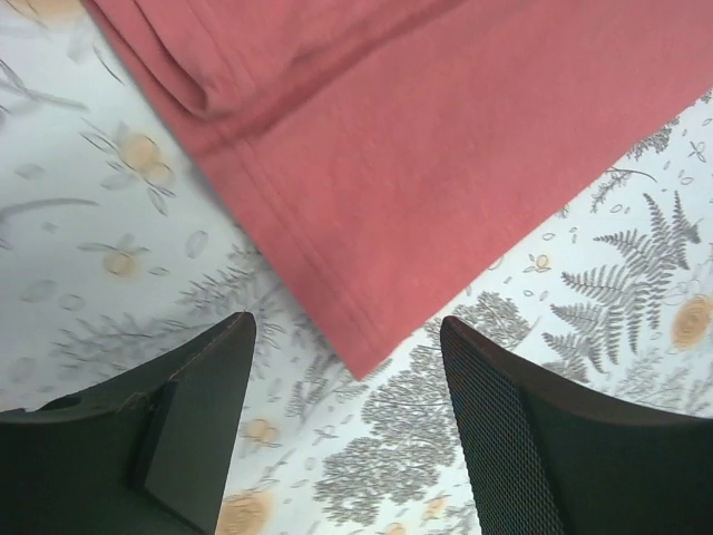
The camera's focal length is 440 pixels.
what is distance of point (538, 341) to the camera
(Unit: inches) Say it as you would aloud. Ten inches
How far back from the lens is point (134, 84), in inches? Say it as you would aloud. Six inches
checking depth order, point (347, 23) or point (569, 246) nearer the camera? Point (347, 23)
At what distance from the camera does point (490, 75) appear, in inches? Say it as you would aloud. Eight inches
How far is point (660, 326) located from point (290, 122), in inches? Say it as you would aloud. Eleven inches
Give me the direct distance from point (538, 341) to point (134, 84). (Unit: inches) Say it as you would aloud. Nine inches
